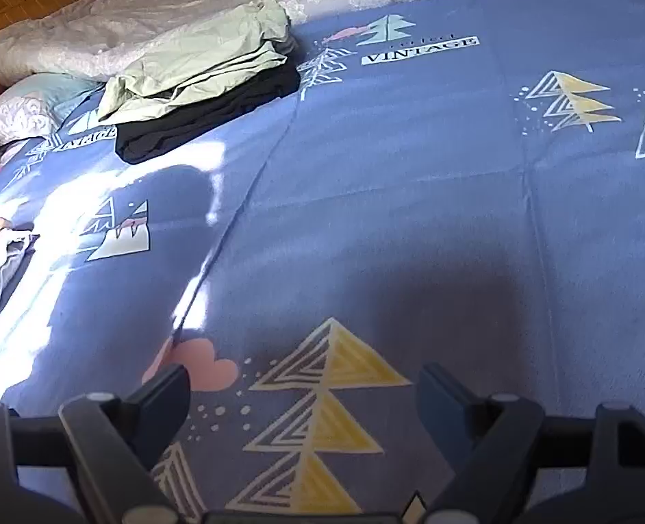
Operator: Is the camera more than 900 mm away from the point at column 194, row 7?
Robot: yes
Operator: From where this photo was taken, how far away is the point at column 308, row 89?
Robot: about 639 mm
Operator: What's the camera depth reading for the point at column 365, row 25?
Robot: about 783 mm
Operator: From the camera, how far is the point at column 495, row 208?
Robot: about 355 mm
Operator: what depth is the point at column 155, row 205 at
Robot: about 525 mm
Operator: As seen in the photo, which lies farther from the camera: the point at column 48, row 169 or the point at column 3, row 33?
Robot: the point at column 3, row 33
